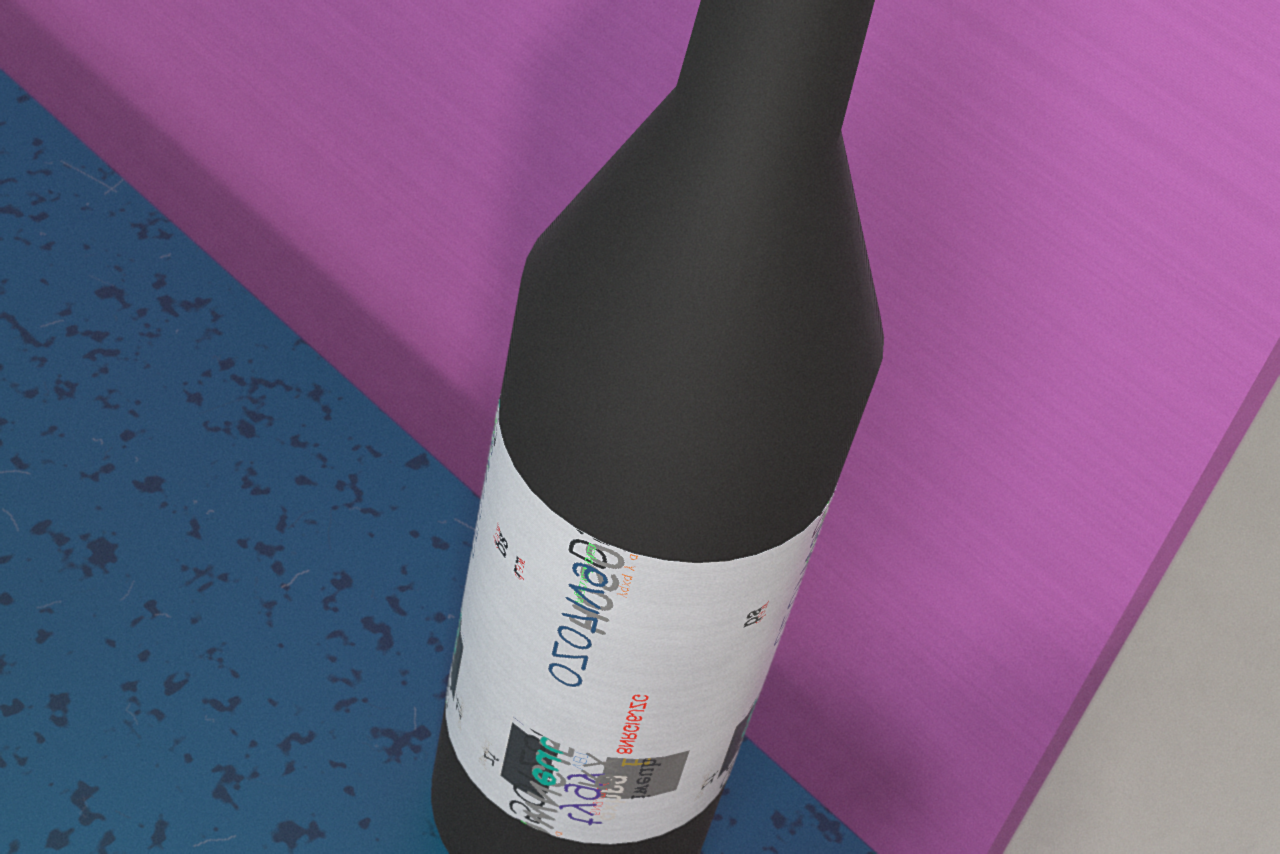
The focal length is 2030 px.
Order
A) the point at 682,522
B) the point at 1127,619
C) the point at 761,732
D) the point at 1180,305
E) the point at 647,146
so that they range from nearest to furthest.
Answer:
1. the point at 647,146
2. the point at 682,522
3. the point at 1180,305
4. the point at 1127,619
5. the point at 761,732

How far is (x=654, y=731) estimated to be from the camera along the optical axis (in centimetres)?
46.2

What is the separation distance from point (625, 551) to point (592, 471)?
0.070 feet

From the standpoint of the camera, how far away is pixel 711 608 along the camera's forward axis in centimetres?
43.0

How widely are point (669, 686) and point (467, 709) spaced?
0.210 feet

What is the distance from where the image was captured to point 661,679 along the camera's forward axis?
0.45m

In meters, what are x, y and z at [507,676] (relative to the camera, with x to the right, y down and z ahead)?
(-0.030, 0.057, 0.465)

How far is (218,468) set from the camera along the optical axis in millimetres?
607

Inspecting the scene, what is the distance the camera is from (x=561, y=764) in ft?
1.55

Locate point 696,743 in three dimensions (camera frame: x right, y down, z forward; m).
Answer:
(0.013, 0.074, 0.473)

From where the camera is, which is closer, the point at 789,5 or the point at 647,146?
the point at 789,5

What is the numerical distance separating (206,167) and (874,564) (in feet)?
1.06

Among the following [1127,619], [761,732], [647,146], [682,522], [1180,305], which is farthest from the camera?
[761,732]

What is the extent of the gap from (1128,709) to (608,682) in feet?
4.08

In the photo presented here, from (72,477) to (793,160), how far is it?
0.30 meters

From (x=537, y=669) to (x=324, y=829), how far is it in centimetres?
10.9

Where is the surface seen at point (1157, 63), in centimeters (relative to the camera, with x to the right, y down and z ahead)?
(11.6, -8.2, 45.6)

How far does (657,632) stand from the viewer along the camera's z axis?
1.424 feet

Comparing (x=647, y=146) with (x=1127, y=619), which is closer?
(x=647, y=146)

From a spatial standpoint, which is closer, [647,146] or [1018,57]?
[647,146]

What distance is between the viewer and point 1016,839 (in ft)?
4.96

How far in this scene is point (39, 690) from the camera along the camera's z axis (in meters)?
0.54

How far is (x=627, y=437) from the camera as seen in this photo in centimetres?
39.4
